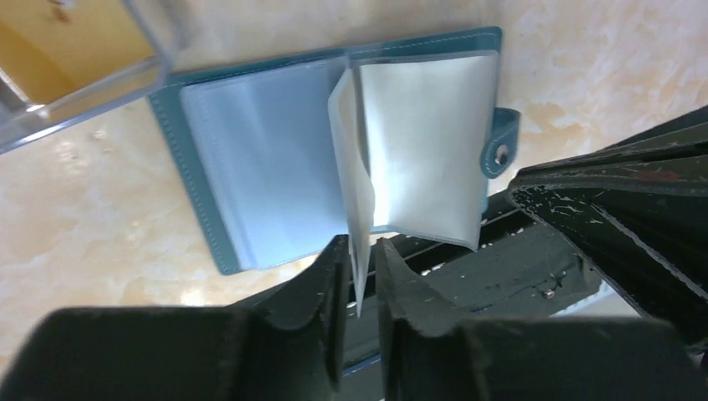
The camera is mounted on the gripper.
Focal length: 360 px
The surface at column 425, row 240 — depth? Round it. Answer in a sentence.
The range from the camera to the surface at column 425, row 240 is 24 centimeters.
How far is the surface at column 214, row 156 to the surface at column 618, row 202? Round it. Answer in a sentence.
The Euclidean distance from the surface at column 214, row 156 to the surface at column 618, row 202 measures 16 centimeters.
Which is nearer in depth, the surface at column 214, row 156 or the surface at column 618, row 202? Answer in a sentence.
Between the surface at column 214, row 156 and the surface at column 618, row 202, the lens is nearest to the surface at column 618, row 202.
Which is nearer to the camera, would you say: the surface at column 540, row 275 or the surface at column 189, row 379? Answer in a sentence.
Measured from the camera, the closer of the surface at column 540, row 275 and the surface at column 189, row 379 is the surface at column 189, row 379.
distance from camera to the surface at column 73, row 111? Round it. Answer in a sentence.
From the viewpoint of this photo, the surface at column 73, row 111 is 14 centimeters away.
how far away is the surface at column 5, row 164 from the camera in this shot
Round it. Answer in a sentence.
The surface at column 5, row 164 sits 14 centimeters from the camera.
